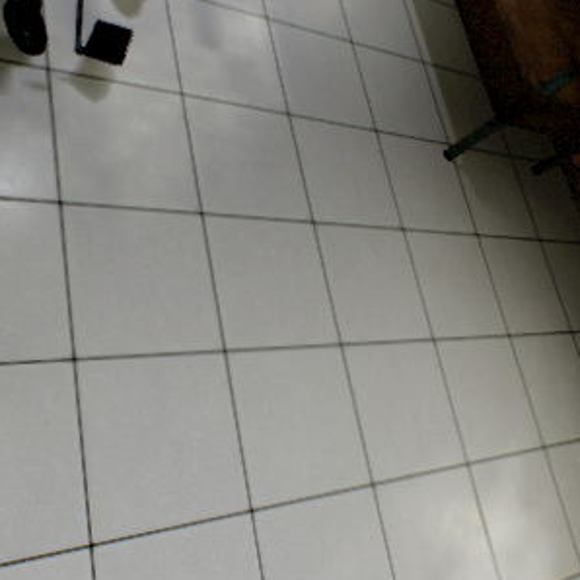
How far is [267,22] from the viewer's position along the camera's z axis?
2748 mm

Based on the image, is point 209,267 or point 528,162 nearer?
point 209,267

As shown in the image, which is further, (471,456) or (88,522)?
(471,456)

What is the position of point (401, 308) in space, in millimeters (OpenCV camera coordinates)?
(450, 71, 2605)

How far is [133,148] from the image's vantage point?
2113mm

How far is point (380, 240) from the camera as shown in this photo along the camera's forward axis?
2673 mm

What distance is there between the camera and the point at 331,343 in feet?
7.64

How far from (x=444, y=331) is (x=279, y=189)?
0.94 metres

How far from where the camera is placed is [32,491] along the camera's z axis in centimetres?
158

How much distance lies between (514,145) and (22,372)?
9.68 feet

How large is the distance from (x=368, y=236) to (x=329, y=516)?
114 centimetres

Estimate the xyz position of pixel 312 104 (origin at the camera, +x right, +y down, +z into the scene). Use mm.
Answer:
(90, -821, 2729)

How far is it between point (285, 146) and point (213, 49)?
493 mm

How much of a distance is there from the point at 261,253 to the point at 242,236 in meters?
0.10

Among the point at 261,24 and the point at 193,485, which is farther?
the point at 261,24

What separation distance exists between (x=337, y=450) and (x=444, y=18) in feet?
8.80

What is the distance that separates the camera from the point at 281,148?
2525mm

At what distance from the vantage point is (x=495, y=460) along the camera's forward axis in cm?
261

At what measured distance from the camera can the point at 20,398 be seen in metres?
1.64

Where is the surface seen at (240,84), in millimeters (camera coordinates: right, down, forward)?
(-210, -844, 2516)

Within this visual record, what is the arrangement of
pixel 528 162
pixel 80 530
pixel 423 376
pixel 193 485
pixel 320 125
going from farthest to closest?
pixel 528 162
pixel 320 125
pixel 423 376
pixel 193 485
pixel 80 530

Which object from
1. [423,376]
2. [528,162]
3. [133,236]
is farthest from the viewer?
[528,162]

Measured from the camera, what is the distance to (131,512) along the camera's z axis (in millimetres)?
1709
